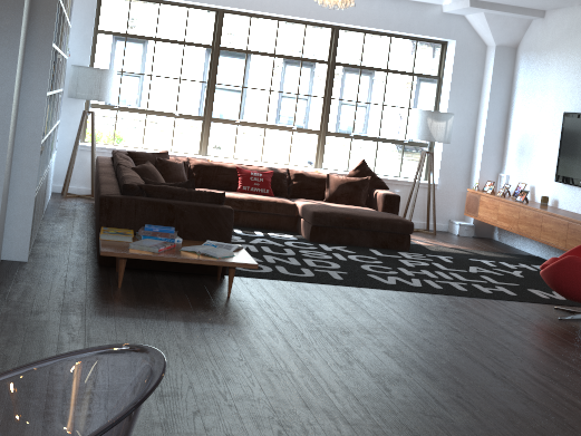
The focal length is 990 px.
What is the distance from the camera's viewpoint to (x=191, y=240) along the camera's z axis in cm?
782

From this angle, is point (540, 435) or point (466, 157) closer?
point (540, 435)

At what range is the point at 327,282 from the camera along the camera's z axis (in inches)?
323

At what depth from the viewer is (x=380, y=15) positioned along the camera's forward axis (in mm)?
12767

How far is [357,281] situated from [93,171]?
194 inches

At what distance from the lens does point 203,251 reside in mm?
7160

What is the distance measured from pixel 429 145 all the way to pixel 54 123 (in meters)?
5.62

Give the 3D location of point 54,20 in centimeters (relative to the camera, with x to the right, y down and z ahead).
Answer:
(-177, -148, 734)

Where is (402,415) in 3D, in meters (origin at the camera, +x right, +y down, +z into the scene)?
(0.54, 0.94, 4.84)

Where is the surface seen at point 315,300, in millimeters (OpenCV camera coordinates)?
(183, 609, 7426)

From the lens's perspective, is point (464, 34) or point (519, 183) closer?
point (519, 183)

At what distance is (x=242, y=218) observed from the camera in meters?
11.0

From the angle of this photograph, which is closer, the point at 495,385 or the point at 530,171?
the point at 495,385

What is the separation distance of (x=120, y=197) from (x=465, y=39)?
6.84 metres

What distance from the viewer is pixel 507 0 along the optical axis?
38.1ft

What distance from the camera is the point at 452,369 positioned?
19.2 ft

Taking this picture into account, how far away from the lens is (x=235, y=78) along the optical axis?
1286cm

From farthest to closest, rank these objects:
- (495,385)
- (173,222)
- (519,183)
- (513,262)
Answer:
(519,183)
(513,262)
(173,222)
(495,385)

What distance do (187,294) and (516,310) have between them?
274 centimetres

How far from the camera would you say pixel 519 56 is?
12.8m

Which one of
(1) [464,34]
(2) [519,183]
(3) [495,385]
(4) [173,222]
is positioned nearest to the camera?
(3) [495,385]

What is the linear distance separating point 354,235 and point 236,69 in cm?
337

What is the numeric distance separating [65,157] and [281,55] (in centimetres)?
309
